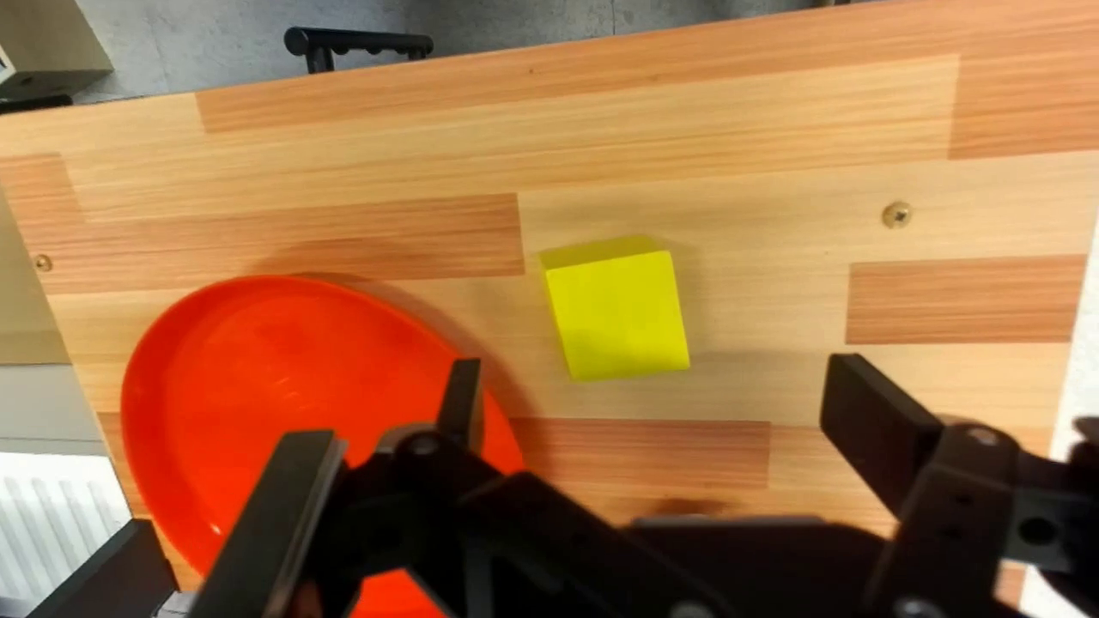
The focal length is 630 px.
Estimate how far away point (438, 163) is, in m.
0.221
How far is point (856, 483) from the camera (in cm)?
23.3
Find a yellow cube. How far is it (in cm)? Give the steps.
Position in the image: (618, 315)
Opposite edges: (603, 240), (626, 377)
Size in the image = √((626 - 603)² + (377 - 240)²) = 139 px
Physical size ≈ 4.5 cm
Depth = focal length · physical size / size in the image = 630 · 4.5 / 139 = 20.4 cm
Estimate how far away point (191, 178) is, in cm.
24.3
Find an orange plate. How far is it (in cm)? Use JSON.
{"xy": [258, 370], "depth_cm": 27.0}
